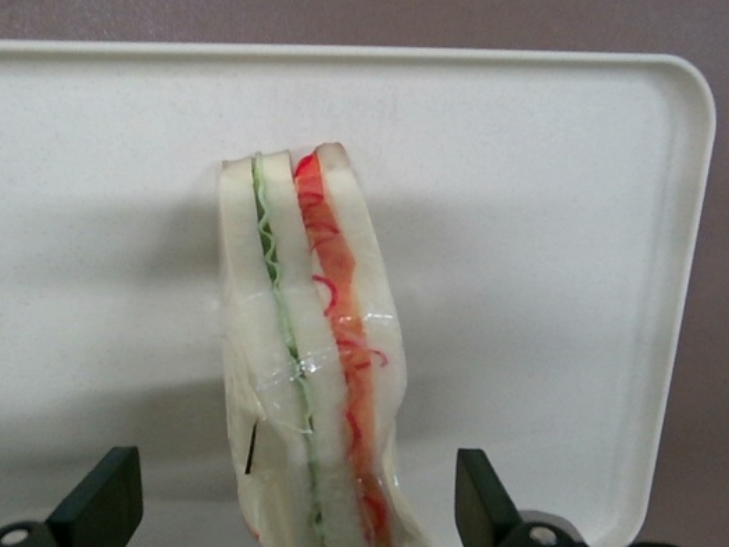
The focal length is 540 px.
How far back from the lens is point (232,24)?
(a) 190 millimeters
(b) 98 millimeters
a
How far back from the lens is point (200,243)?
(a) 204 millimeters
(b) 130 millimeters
a
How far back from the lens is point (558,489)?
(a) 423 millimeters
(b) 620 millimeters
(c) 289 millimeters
c
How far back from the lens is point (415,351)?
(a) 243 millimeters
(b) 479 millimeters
a
